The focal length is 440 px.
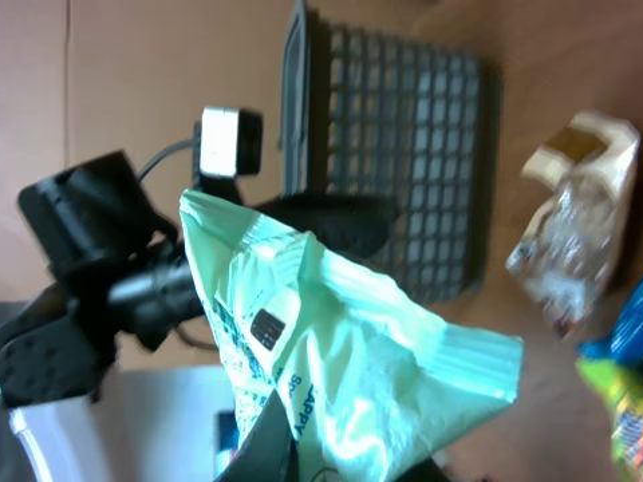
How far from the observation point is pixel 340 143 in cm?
51.2

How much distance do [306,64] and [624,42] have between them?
1.020ft

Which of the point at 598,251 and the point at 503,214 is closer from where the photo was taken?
the point at 598,251

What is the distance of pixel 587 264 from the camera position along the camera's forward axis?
373 millimetres

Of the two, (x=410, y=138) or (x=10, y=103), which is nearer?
(x=410, y=138)

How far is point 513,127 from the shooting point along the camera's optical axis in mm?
550

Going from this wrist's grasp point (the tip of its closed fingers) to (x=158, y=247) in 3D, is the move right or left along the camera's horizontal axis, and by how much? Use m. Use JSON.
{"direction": "left", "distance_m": 0.116}

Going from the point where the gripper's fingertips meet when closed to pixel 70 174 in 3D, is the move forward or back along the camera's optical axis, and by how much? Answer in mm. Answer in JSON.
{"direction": "forward", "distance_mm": 177}

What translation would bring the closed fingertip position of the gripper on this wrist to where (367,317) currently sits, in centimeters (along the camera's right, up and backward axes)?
(0.7, 1.9, 0.6)

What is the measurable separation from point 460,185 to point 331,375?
53.4 cm

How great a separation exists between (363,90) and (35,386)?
42.7 centimetres

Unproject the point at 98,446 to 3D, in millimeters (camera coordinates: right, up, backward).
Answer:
(-163, -151, -321)

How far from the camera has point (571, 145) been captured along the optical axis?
15.45 inches

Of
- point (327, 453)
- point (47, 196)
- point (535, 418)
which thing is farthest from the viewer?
point (535, 418)

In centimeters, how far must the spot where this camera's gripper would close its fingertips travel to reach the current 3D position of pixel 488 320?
57.8

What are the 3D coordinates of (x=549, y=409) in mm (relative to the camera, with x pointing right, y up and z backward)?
(262, -192, -488)

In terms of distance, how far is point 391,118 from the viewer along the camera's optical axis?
0.526 meters

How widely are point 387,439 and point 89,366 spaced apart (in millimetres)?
286

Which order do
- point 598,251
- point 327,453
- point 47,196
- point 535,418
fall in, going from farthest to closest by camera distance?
point 535,418, point 598,251, point 47,196, point 327,453

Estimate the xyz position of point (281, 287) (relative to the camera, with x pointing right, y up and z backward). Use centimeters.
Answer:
(-0.8, -1.0, -9.1)

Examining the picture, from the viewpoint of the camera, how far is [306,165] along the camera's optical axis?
1.647ft

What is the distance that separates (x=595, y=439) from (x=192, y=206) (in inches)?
18.93

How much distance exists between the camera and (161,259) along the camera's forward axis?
0.296 metres

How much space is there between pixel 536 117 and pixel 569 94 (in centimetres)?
5.6

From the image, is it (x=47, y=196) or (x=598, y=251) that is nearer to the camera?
(x=47, y=196)

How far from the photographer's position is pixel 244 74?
0.977 m

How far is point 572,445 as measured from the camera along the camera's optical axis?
0.453 meters
